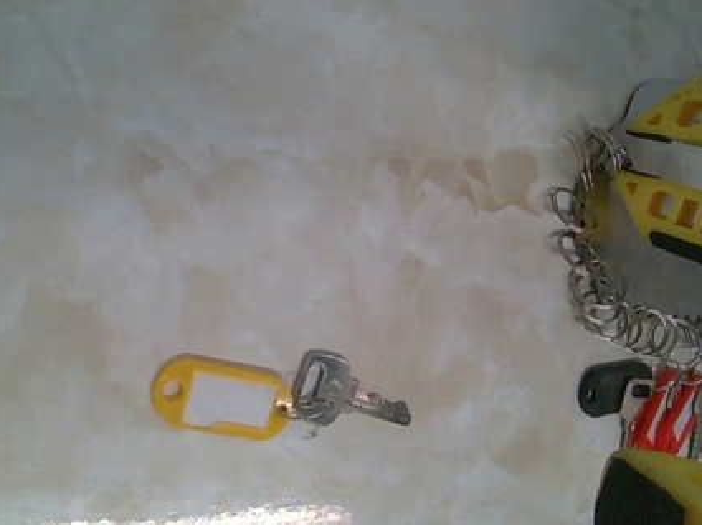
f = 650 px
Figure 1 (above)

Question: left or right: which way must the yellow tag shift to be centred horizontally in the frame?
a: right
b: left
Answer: a

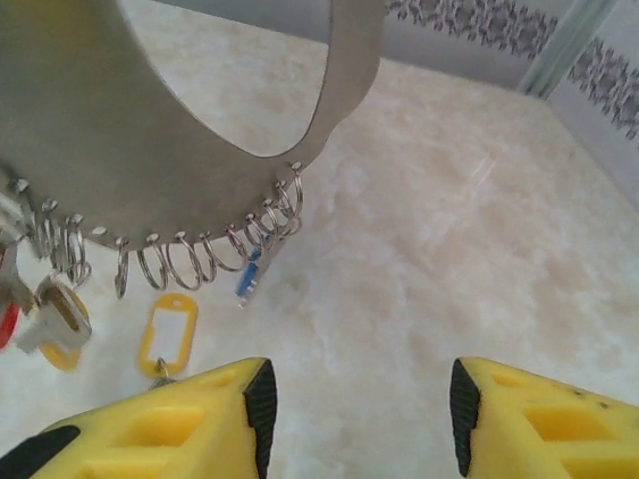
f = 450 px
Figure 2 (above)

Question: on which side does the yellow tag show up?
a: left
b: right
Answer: a

